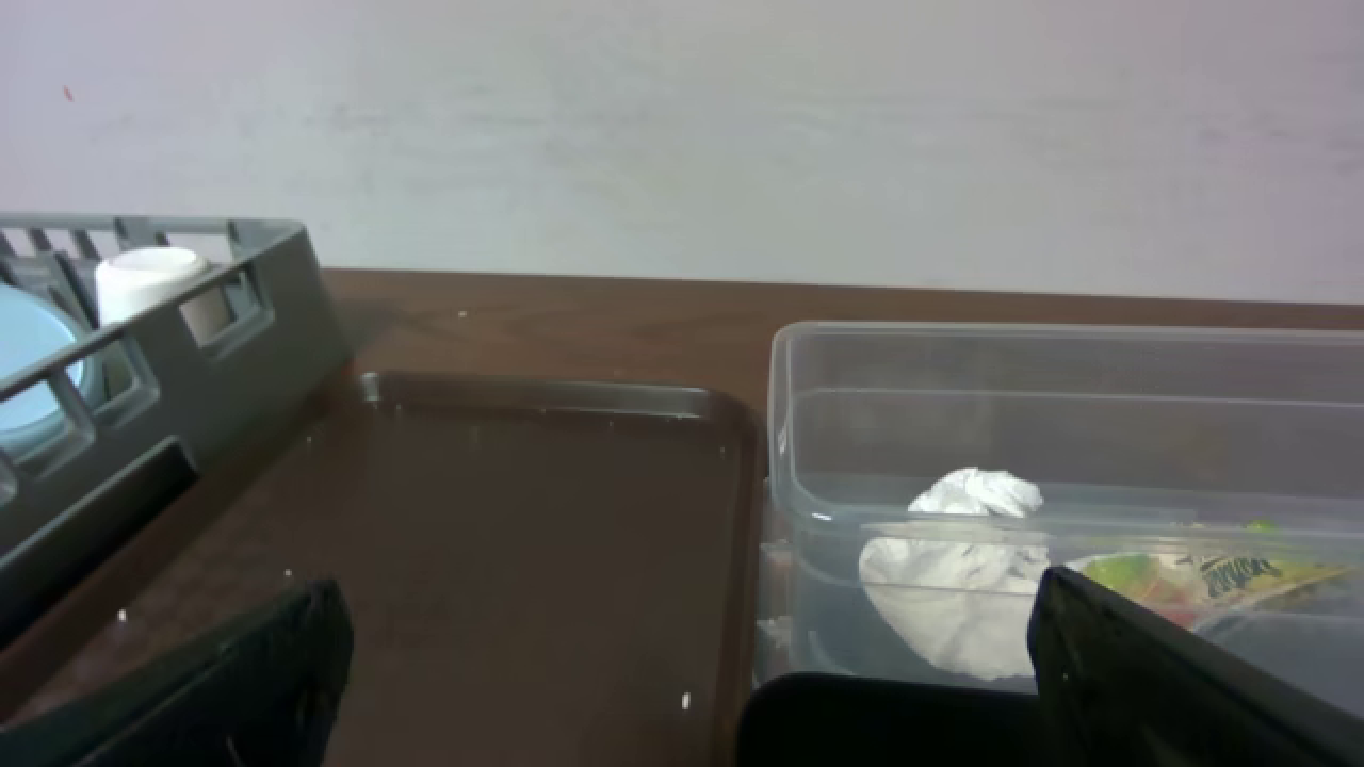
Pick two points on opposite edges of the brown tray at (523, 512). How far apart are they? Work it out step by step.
True size ≈ 30.6 cm
Opposite edges: (111, 560), (754, 583)
Apparent size = √((754 − 111)² + (583 − 560)²) = 643 px
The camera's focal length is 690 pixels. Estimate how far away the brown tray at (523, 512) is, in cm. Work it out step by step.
Depth = focal length × true size ÷ apparent size = 690 × 30.6 ÷ 643 = 32.8 cm
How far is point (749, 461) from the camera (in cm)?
38.1
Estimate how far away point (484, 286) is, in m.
0.62
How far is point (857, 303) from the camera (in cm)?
57.7
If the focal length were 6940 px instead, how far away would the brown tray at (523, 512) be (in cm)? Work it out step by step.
Depth = focal length × true size ÷ apparent size = 6940 × 30.6 ÷ 643 = 330.3 cm
